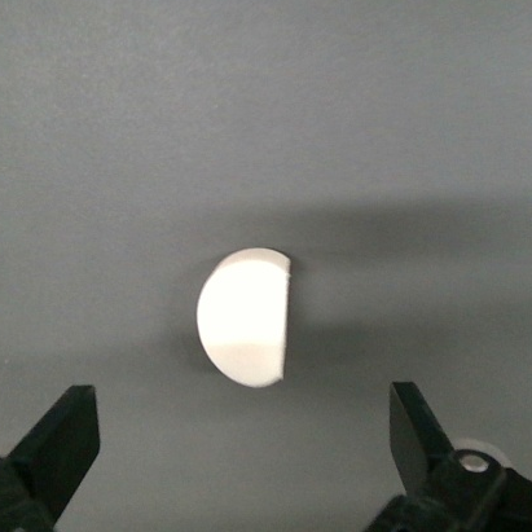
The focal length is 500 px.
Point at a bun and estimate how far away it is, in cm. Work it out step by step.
Location: (243, 317)
Edge pixels: (238, 384), (246, 248)
Span in pixels = √((246 - 238)² + (384 - 248)²) = 136 px
Actual span ≈ 6.7 cm
Distance = focal length · actual span / span in pixels = 500 · 6.7 / 136 = 24.6 cm
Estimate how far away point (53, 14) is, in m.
0.241
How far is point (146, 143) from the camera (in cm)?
25.2
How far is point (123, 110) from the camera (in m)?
0.249
